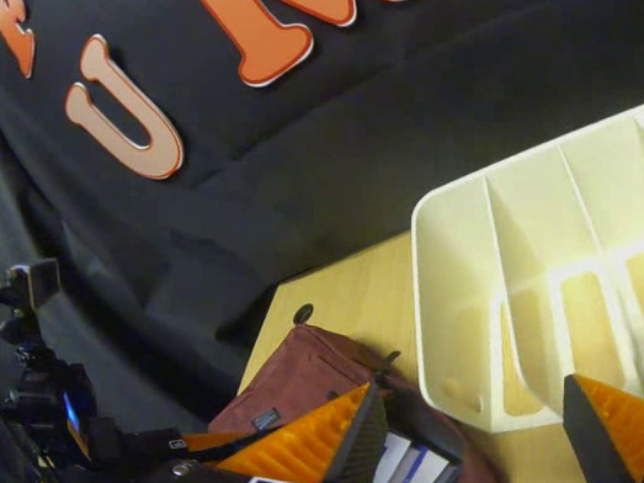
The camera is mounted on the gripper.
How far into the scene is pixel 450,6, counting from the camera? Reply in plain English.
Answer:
Around 13 inches.
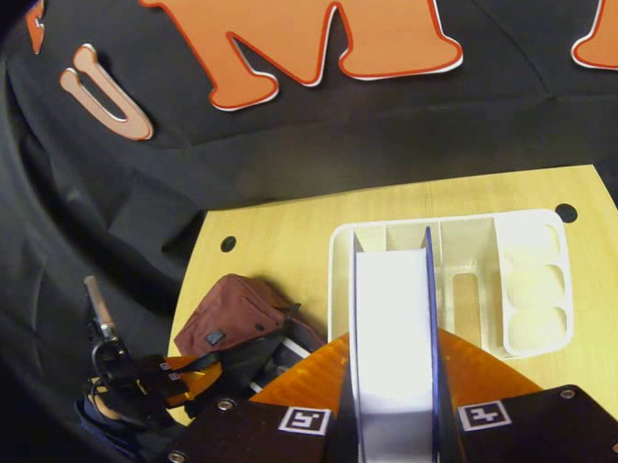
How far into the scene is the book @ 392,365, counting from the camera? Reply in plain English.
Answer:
Around 4 inches.
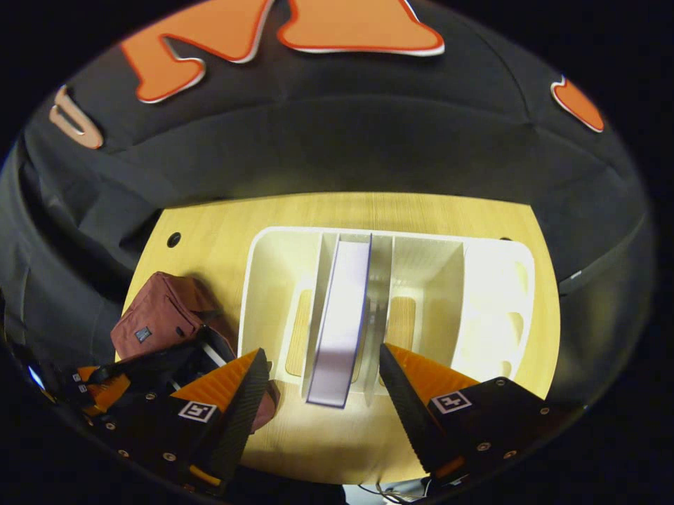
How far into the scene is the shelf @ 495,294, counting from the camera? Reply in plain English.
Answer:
Around 8 inches.
